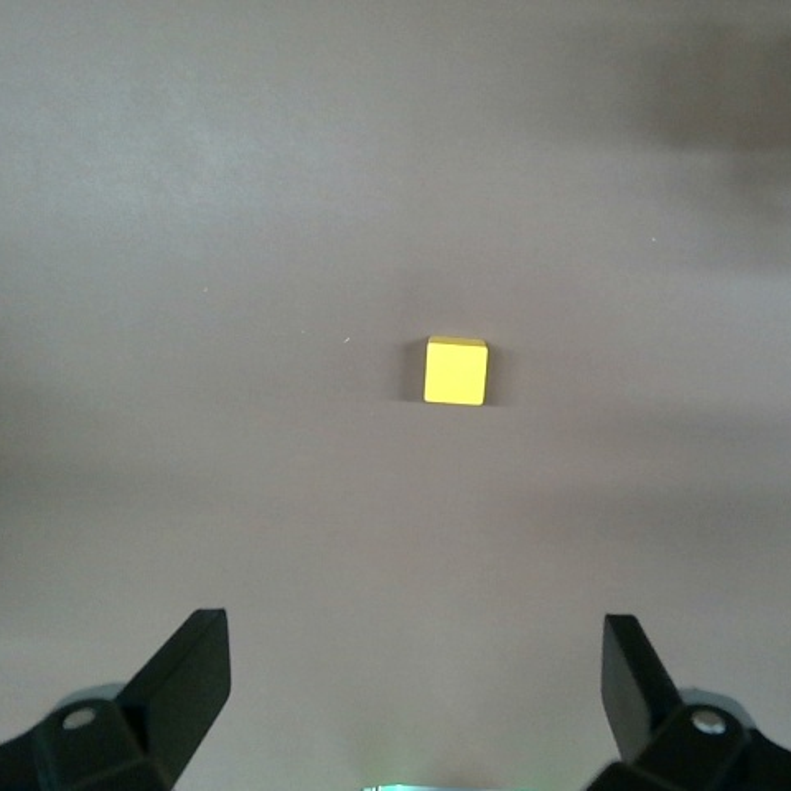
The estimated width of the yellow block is 5.0 cm.
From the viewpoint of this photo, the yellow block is 53.5 cm away.
